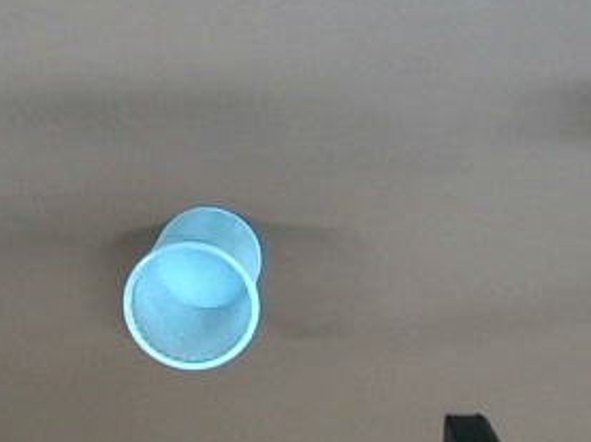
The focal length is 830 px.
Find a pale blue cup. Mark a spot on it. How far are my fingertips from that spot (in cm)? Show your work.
Where the fingertips would meet: at (202, 432), depth ≈ 16.4 cm
Pale blue cup: at (193, 304), depth ≈ 62.8 cm
Ahead = object depth - fingertip depth = 62.8 - 16.4 = 46.4 cm
Right of the fingertips ≈ -3.8 cm
Down from the fingertips ≈ 7.2 cm
Straight-line distance = √(ahead² + right² + down²) = √(46.4² + (-3.8)² + 7.2²) = 47.1 cm
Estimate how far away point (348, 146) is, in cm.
61.7
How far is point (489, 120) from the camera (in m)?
0.609
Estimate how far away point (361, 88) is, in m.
0.609
